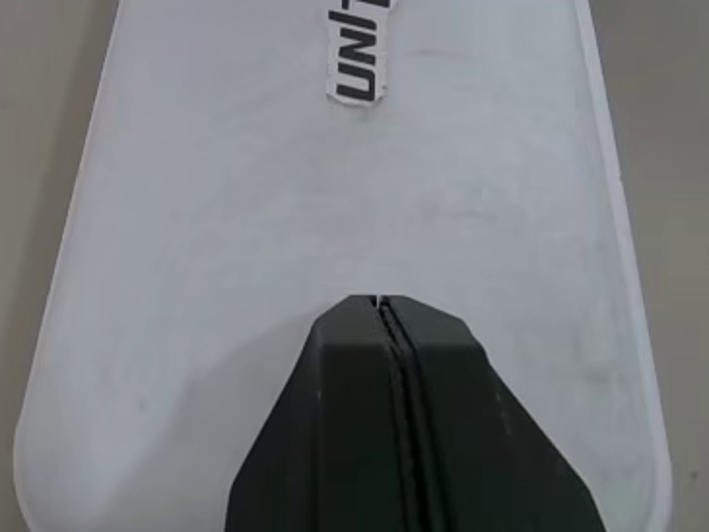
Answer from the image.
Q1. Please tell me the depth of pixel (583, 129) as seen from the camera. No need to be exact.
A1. 5 inches

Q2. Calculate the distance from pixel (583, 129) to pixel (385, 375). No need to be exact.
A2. 3 inches

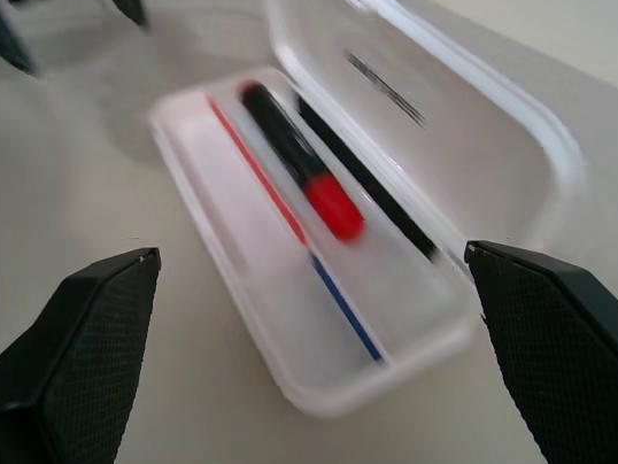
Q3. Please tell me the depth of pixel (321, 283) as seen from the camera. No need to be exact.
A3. 8 inches

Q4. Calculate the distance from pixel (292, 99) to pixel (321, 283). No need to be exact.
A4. 5 inches

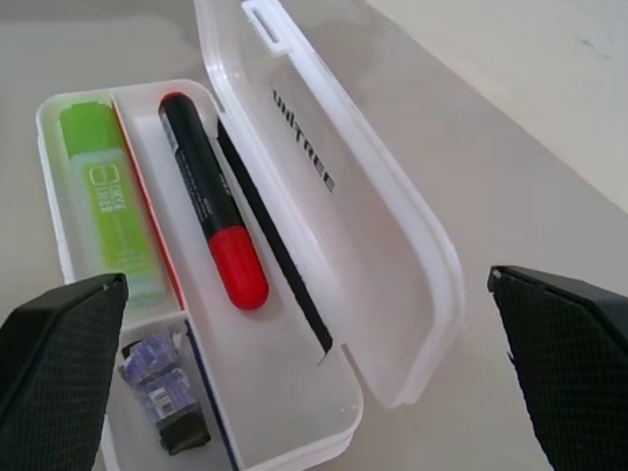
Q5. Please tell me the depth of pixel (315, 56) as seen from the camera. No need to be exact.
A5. 6 inches

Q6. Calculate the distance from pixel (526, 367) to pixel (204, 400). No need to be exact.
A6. 5 inches

